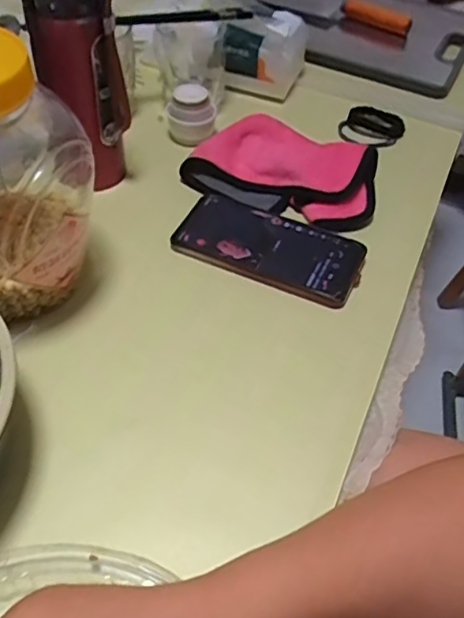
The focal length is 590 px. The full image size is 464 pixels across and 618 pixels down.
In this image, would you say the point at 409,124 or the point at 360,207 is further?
the point at 409,124

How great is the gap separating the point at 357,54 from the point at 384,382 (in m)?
0.63

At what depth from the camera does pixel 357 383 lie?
0.51 metres

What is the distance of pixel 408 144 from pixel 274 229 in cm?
35.1

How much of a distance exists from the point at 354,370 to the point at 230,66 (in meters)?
0.40

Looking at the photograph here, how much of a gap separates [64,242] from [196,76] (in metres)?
0.38

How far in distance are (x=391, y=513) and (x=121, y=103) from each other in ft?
1.37

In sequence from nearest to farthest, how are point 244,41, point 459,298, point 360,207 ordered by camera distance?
point 360,207 < point 244,41 < point 459,298

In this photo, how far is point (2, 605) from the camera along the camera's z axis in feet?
1.09

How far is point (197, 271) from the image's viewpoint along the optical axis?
521mm

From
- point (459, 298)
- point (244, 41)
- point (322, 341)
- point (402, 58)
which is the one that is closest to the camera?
point (322, 341)

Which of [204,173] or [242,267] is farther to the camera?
[204,173]

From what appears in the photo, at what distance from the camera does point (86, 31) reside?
484 mm

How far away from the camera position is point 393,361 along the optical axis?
0.49m

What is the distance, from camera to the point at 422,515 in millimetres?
304

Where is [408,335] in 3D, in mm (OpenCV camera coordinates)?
(155, 23, 514)

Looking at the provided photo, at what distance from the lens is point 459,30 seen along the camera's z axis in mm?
872

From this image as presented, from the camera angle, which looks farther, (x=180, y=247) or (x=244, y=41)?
(x=244, y=41)

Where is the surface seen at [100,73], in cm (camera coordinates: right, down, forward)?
(-11.2, -20.1, 51.2)

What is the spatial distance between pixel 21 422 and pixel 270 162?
34.0cm

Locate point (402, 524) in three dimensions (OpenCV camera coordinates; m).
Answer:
(0.089, 0.112, 0.300)

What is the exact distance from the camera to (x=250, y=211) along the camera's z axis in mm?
552

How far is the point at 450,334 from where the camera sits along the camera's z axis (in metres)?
1.19
